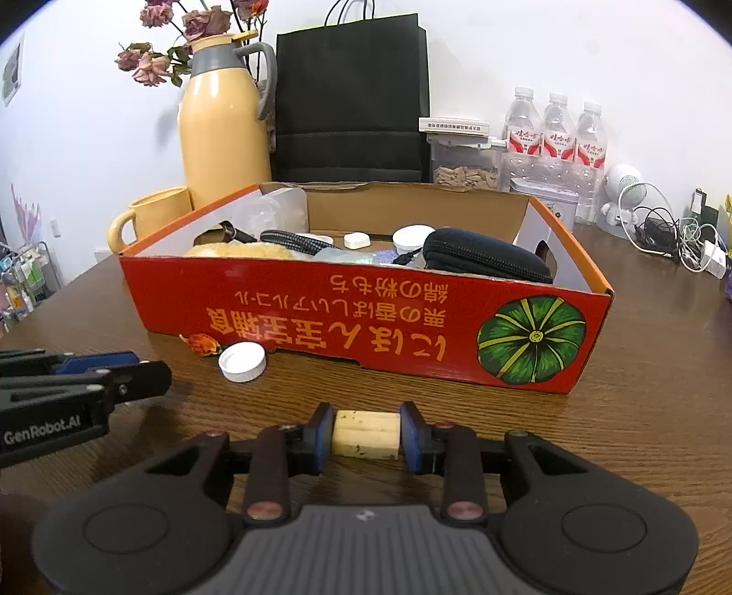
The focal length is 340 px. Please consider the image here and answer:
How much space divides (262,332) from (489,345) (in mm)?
135

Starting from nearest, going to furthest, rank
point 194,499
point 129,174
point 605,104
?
1. point 194,499
2. point 605,104
3. point 129,174

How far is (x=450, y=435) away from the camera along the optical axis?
0.300 ft

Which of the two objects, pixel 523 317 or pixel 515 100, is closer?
pixel 523 317

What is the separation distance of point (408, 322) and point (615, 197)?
0.536m

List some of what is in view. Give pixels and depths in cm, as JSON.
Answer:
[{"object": "black zip pouch", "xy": [485, 256], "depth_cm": 16.2}, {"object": "matching mug", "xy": [155, 215], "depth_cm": 38.5}, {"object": "yellow thermos", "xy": [224, 132], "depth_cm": 38.8}, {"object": "pale cork-like block", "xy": [366, 434], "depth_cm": 15.2}]

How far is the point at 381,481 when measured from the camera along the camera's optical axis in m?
0.144

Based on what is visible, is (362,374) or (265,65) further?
(265,65)

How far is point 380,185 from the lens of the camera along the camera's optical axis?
13.88 inches

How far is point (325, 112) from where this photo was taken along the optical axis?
46.9 cm

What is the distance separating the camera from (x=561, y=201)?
1.375 feet

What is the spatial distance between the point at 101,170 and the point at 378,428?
122.4 centimetres

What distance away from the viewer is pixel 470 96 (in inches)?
18.74

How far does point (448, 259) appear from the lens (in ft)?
0.554

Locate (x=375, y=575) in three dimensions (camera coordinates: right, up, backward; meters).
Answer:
(0.001, -0.036, -0.041)

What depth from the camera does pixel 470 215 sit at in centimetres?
34.6

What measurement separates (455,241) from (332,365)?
0.104 metres

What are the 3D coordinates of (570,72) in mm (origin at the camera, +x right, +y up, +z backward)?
(357, 450, -382)
